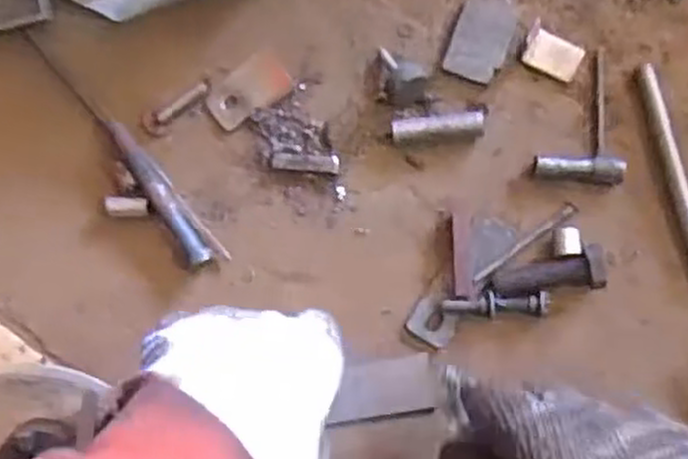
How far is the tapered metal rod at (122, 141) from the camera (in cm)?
46.7
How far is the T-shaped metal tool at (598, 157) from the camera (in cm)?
44.2
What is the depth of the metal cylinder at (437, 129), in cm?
45.4
